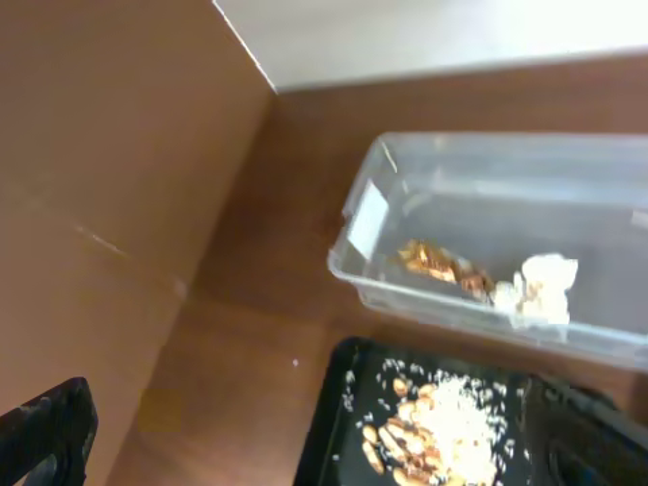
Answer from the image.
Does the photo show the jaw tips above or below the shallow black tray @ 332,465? above
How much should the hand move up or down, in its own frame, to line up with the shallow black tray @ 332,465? down: 35.1 cm
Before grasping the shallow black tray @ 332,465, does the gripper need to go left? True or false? false
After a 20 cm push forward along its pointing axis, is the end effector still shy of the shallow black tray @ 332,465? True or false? true
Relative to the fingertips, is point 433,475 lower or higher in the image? lower
